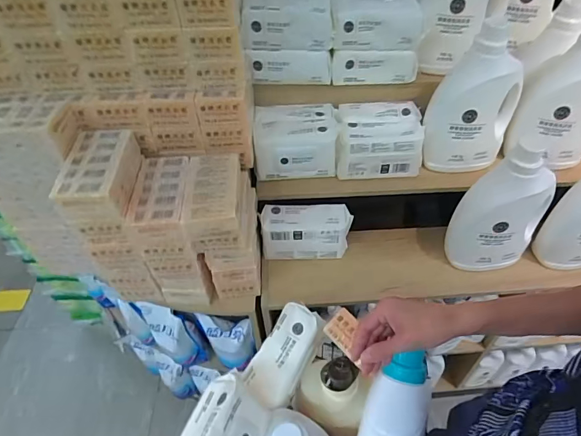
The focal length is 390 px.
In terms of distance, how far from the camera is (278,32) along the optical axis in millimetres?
828

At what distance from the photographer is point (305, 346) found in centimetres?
68.7

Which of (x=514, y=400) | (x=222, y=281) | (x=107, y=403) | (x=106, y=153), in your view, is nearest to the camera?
(x=514, y=400)

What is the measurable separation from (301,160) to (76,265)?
0.53 metres

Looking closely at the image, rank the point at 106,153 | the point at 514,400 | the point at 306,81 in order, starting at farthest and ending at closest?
the point at 306,81 > the point at 106,153 > the point at 514,400

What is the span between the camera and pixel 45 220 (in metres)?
0.80

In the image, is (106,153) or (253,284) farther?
(253,284)

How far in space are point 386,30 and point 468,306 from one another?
642 mm

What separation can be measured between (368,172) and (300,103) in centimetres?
22.4

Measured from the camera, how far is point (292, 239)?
0.85 m

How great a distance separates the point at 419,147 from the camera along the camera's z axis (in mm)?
849

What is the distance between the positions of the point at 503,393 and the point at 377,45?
708mm

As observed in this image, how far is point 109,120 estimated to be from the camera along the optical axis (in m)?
0.74

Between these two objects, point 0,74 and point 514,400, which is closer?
point 514,400

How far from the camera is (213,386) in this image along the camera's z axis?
62.6 cm

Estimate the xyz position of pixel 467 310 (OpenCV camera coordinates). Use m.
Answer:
(0.196, 0.102, 0.413)

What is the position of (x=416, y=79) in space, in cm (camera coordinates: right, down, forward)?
(29.9, -32.5, 91.8)

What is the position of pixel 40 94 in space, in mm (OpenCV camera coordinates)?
(-424, -210, 736)

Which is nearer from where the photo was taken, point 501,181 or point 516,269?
point 501,181

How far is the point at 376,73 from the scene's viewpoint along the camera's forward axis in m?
0.89

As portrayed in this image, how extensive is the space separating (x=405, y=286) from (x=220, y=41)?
600 mm

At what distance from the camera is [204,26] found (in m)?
0.67

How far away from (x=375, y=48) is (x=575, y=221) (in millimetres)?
563
